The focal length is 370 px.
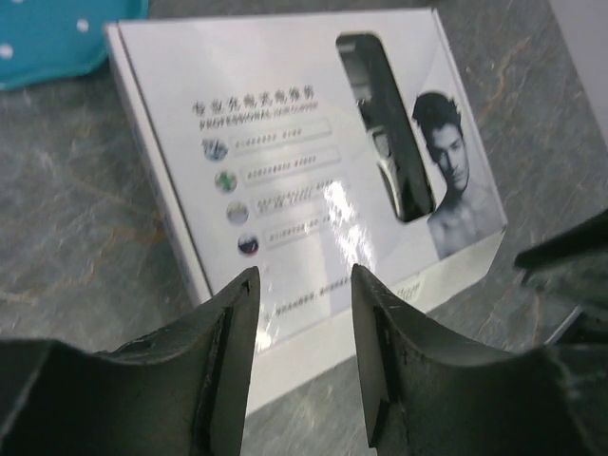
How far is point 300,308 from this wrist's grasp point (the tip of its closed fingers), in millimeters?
90

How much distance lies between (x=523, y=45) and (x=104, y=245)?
0.55 m

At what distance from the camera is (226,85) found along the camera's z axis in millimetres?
231

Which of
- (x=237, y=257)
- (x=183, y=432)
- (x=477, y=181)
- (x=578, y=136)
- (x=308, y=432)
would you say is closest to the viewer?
(x=183, y=432)

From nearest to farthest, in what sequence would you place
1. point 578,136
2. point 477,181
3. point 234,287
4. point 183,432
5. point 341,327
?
point 183,432, point 234,287, point 341,327, point 477,181, point 578,136

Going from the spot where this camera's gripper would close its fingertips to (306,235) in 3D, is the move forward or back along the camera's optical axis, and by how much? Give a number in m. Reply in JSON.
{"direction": "forward", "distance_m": 0.093}

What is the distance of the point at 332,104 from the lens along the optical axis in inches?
10.40

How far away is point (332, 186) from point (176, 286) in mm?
129

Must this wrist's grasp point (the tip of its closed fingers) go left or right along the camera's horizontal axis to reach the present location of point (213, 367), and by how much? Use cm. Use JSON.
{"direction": "left", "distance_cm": 1.9}

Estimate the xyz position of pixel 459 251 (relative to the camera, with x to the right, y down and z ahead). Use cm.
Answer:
(12.2, 1.8, 30.2)

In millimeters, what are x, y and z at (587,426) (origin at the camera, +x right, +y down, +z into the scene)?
(23, 16, 30)

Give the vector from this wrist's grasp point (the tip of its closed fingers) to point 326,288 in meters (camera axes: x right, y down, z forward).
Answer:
(0.013, 0.020, 0.094)

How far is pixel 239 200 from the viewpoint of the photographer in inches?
8.86

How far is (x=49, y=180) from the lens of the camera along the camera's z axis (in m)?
0.23

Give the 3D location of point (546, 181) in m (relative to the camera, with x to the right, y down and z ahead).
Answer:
(0.304, -0.061, 0.472)

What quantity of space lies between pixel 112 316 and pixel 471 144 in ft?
1.03

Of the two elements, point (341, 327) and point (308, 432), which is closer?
point (341, 327)

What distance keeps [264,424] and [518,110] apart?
45.9 cm

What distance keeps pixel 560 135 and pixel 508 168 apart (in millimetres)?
129

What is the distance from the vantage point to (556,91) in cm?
50.8

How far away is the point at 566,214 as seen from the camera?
1.587ft

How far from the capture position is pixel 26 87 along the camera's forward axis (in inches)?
9.27

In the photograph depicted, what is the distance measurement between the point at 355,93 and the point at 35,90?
21.5 cm

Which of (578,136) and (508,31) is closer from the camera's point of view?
(508,31)

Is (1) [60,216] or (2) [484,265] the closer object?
(1) [60,216]

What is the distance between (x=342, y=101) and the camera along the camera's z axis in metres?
0.27

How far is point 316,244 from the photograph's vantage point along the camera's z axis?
0.24 metres
